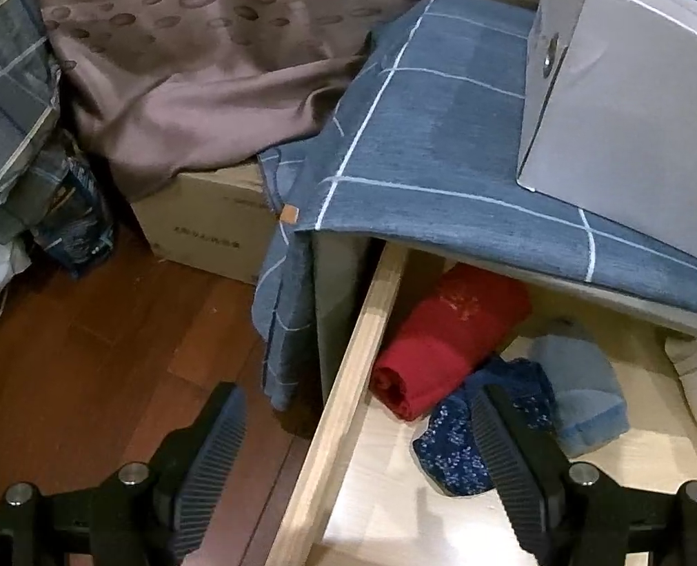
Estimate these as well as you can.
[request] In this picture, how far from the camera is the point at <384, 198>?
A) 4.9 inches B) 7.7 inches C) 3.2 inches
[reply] B) 7.7 inches
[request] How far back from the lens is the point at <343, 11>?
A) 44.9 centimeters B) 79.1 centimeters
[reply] A) 44.9 centimeters
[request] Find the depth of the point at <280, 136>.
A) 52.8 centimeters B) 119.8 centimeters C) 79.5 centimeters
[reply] A) 52.8 centimeters
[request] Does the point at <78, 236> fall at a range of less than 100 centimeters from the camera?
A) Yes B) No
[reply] A) Yes
